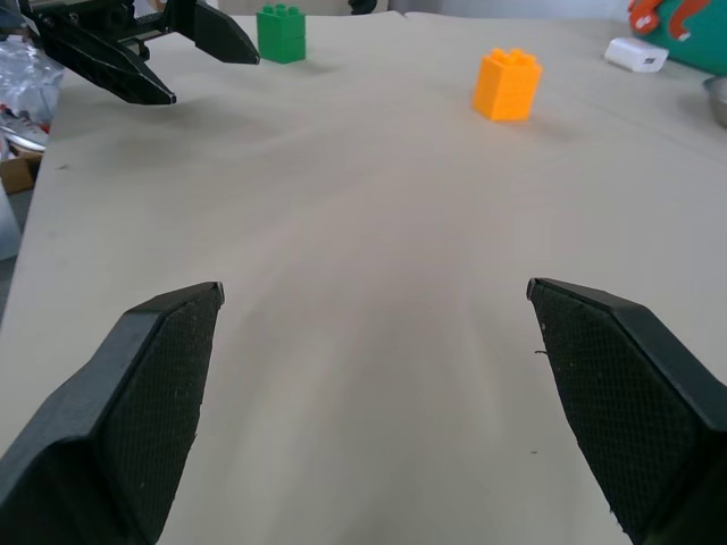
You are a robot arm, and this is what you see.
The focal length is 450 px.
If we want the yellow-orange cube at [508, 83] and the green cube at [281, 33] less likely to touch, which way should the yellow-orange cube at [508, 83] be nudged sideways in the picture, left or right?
right
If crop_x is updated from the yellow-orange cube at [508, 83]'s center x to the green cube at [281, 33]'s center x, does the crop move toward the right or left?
left
